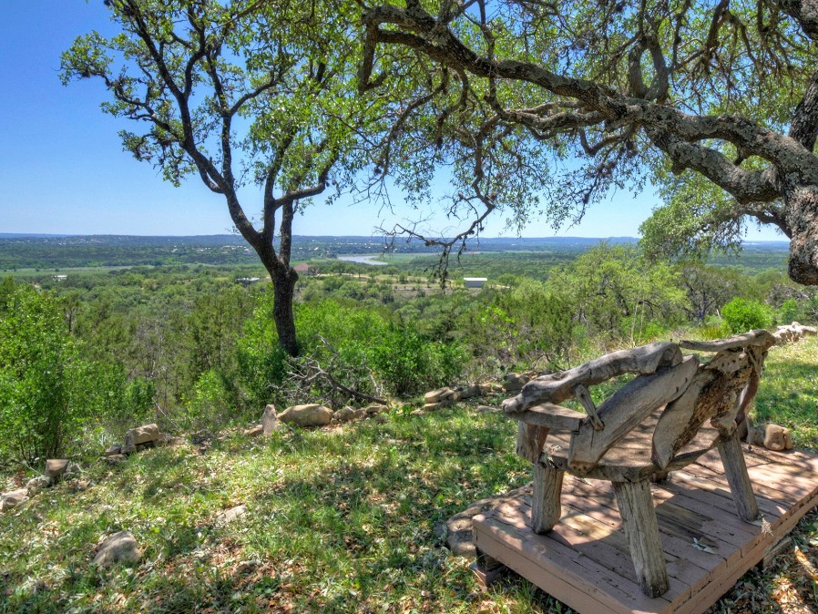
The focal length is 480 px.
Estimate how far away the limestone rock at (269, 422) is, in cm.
534.4
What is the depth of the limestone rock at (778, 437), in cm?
345.1
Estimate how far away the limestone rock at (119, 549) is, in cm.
276.8
